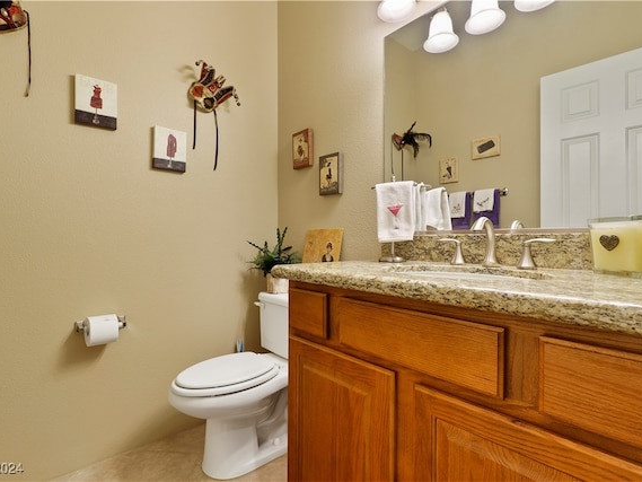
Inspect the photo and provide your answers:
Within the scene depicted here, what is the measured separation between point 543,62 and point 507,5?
10.7 inches

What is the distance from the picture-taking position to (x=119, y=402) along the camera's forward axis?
1.47 m

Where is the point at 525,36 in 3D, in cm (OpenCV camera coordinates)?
(68, -68, 108)

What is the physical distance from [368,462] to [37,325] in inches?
53.7

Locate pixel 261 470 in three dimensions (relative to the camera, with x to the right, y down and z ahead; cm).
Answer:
(-26, 99, 139)

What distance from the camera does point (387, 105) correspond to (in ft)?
4.75

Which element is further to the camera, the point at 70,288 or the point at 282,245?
the point at 282,245

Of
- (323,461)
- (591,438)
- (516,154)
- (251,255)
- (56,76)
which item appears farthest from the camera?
(251,255)

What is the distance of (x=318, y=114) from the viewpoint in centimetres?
175

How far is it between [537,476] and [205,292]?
155 cm

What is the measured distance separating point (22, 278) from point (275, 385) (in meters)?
1.08

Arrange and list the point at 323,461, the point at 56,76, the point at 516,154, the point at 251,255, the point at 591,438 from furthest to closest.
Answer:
the point at 251,255 > the point at 56,76 > the point at 516,154 > the point at 323,461 > the point at 591,438

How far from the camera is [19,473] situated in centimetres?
125

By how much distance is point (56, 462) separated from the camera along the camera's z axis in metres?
1.33

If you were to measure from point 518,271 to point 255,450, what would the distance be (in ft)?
4.22

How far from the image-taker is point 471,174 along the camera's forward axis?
1.19 m

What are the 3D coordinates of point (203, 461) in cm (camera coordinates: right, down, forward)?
(-51, 95, 140)

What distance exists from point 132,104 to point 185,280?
0.87 metres

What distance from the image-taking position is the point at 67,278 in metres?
1.34

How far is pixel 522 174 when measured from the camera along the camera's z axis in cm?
106

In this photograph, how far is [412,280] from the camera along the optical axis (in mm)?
654

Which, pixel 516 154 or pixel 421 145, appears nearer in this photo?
pixel 516 154

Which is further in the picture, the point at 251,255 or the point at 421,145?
the point at 251,255
